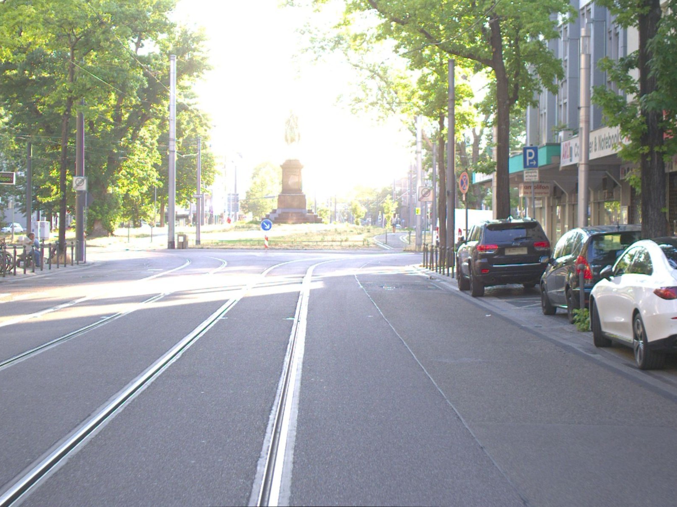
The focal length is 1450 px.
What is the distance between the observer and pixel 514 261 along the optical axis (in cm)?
3294

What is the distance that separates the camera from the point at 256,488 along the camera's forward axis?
27.9 ft

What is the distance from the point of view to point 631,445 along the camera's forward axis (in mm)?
10589

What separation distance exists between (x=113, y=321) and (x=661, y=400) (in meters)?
11.8

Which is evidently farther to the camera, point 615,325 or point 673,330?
point 615,325

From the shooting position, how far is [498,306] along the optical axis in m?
29.1

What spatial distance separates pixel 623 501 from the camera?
8.37m

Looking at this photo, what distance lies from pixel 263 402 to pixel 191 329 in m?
8.80

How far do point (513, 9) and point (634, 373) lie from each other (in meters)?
21.9

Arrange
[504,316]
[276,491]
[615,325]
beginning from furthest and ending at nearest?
[504,316] → [615,325] → [276,491]

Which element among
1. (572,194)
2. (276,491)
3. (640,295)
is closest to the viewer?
(276,491)

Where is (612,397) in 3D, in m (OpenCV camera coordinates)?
(2.56, 1.34, 13.58)

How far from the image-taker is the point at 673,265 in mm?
16322

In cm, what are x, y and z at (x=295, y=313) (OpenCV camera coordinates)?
(-75, 106, 2567)

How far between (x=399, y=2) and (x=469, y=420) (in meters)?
27.9

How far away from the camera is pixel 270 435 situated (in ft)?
35.1

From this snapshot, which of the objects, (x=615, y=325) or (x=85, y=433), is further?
(x=615, y=325)

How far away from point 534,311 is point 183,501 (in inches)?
797

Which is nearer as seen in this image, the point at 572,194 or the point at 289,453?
the point at 289,453

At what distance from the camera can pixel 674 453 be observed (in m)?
10.2

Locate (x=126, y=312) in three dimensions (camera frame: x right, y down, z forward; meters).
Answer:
(-3.76, 1.04, 25.62)

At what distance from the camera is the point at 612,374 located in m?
15.9

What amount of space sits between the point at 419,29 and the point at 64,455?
2888 cm
